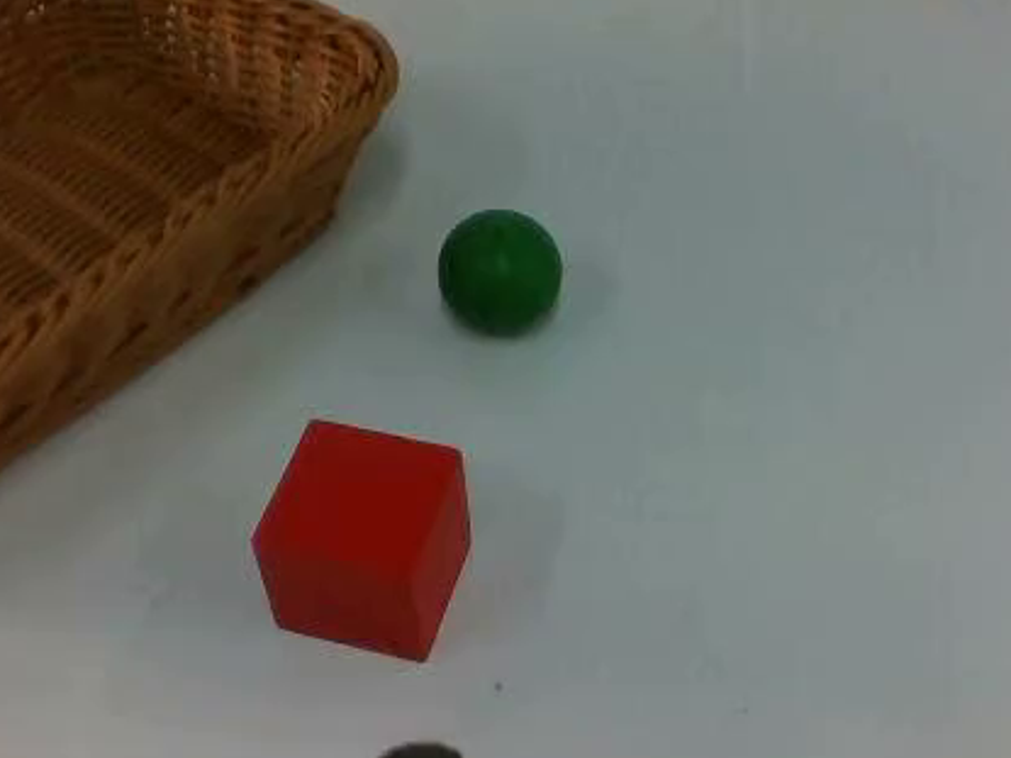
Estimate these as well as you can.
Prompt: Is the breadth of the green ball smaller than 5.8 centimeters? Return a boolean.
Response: true

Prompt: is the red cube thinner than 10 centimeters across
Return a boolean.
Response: true

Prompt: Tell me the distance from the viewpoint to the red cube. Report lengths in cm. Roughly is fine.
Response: 43 centimeters

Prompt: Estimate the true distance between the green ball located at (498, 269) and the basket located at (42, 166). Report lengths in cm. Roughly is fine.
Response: 19 centimeters

